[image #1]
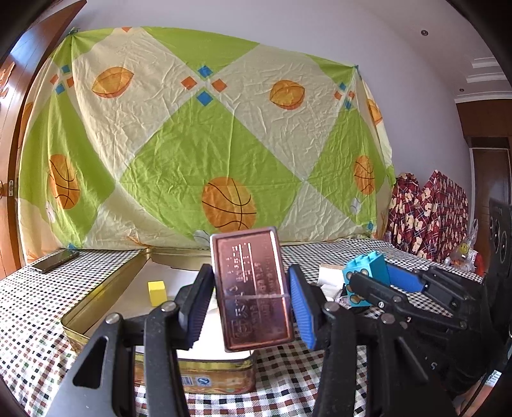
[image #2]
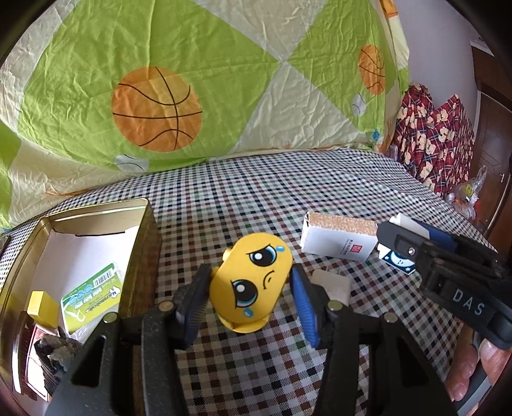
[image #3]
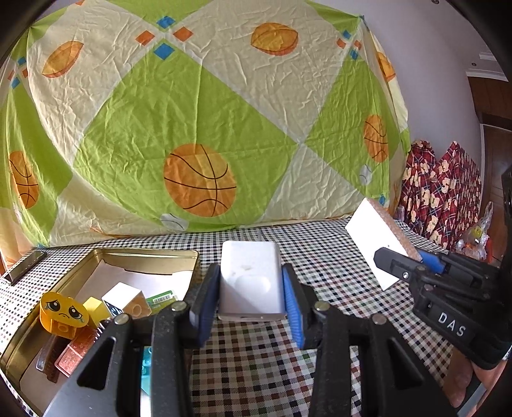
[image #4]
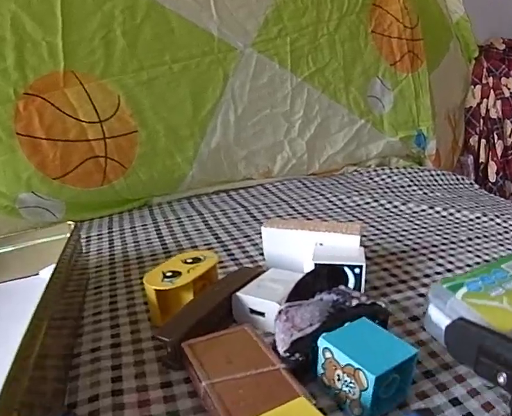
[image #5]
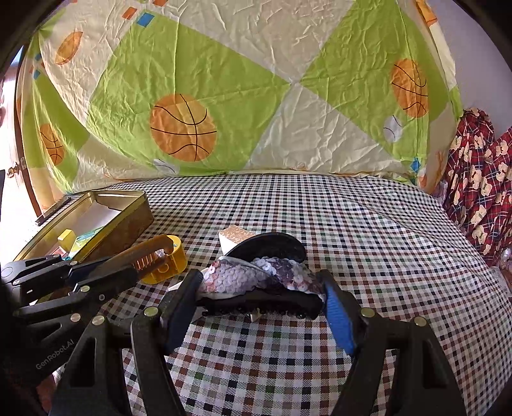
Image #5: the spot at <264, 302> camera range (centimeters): 9.3
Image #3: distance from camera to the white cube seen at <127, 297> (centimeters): 14.8
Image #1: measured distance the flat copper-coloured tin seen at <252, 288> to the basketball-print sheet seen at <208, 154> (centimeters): 45.1
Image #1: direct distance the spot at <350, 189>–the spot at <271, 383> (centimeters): 68.3
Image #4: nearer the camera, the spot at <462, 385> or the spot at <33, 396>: spot at <33, 396>
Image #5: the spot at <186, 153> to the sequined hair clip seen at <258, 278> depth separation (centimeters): 29.6
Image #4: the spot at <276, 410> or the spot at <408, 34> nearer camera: spot at <276, 410>
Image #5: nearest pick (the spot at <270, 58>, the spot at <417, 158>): spot at <270, 58>
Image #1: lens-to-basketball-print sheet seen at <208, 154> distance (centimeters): 48.9
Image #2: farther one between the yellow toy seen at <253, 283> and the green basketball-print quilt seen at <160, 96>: green basketball-print quilt
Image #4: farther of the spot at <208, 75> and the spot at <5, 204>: spot at <208, 75>
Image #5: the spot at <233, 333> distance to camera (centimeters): 14.5
